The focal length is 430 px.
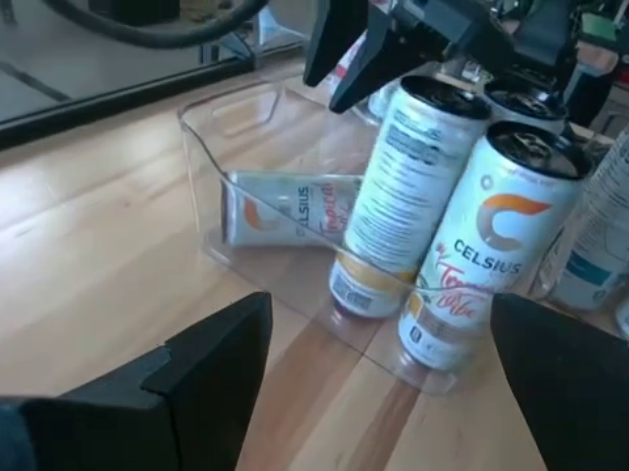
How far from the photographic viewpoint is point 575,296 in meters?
0.330

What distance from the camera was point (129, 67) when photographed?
2.635 metres

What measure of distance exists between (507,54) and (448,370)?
0.601ft

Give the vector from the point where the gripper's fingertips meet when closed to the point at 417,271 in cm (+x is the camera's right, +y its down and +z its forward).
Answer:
(3.9, 0.0, 12.9)

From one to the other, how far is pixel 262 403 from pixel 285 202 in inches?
5.28

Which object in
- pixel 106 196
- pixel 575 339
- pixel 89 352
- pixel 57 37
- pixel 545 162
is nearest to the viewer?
pixel 575 339

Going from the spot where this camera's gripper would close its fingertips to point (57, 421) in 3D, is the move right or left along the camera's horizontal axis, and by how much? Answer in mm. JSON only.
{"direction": "left", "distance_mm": 43}

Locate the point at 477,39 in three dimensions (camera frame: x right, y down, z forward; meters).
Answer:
(0.080, -0.096, 0.201)

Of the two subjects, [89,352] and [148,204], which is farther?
[148,204]

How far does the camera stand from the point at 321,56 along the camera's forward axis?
11.72 inches

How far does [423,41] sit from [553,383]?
219mm

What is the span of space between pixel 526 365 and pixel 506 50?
189 mm

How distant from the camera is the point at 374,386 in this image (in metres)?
0.266

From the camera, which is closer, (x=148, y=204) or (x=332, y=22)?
(x=332, y=22)

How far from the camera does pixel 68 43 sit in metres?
2.741

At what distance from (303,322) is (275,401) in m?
0.062

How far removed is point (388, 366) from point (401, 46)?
8.04 inches

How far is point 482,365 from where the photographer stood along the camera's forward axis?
29.0 centimetres

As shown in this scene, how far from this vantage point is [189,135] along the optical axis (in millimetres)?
454

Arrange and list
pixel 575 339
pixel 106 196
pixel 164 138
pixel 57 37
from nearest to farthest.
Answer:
pixel 575 339, pixel 106 196, pixel 164 138, pixel 57 37

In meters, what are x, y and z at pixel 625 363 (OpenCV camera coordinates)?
(0.050, 0.021, 0.064)

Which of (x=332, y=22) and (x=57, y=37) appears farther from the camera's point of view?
(x=57, y=37)

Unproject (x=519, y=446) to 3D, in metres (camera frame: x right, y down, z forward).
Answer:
(0.126, 0.130, 0.247)

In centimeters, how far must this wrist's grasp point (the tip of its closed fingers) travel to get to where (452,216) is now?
10.5

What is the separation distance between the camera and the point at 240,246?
31.1cm

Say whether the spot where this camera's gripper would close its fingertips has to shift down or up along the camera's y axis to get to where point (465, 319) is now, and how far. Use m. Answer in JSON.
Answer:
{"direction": "down", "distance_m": 0.024}

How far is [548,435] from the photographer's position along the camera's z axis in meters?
0.079
